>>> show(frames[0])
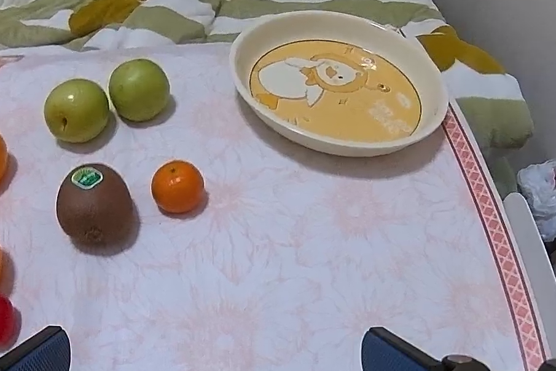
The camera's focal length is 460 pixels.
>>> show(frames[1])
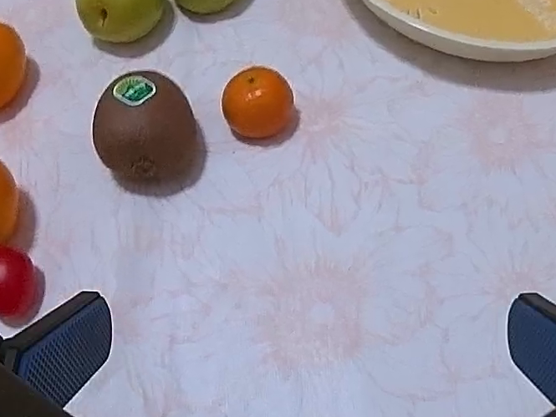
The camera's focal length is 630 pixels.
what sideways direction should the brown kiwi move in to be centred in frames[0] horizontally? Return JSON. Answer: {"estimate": "right"}
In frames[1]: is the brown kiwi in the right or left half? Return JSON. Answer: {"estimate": "left"}
